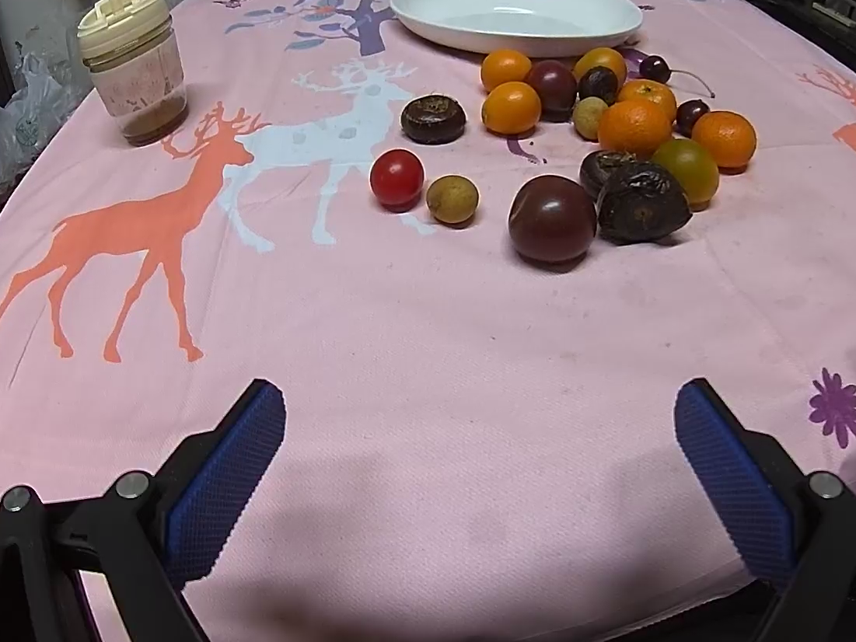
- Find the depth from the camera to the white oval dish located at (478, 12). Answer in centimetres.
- 48.4 cm
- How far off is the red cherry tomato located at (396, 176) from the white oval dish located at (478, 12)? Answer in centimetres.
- 33.3 cm
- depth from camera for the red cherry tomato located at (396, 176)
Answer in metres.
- 0.244 m
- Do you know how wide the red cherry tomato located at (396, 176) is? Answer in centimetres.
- 2.9 cm
